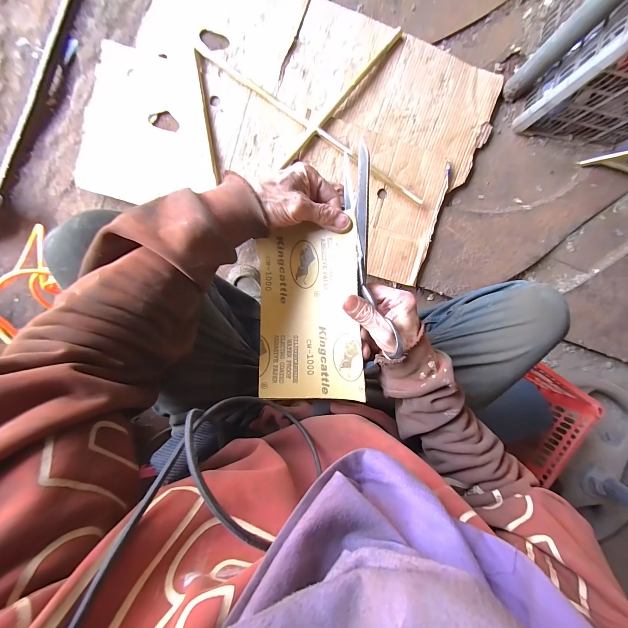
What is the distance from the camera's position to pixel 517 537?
0.233m

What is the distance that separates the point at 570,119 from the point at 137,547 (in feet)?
3.145

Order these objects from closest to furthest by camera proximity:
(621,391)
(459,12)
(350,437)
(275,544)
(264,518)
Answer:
(275,544) → (264,518) → (350,437) → (459,12) → (621,391)

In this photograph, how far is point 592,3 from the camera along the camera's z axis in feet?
1.450

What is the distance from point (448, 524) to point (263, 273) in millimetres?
310

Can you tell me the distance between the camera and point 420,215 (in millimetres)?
647

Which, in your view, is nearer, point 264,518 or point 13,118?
point 264,518

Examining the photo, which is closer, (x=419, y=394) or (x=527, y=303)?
(x=419, y=394)

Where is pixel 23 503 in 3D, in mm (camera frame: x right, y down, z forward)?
(-150, 98, 142)

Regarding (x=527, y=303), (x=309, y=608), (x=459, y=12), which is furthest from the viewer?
(x=459, y=12)

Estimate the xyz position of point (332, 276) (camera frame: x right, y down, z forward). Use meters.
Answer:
(0.022, -0.045, 0.327)

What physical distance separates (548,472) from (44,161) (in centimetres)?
129.8

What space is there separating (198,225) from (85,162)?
59.2 cm

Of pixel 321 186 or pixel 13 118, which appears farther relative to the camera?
pixel 13 118

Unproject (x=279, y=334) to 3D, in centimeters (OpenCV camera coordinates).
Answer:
(-4.5, 2.7, 35.9)

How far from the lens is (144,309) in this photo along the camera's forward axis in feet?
0.804

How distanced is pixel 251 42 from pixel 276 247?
564 mm

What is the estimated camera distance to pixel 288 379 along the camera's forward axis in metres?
0.349

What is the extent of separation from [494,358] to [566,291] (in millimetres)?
524

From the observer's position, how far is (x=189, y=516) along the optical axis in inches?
7.03

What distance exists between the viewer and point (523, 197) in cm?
66.2

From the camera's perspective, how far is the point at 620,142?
24.07 inches

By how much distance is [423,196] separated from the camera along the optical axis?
641mm
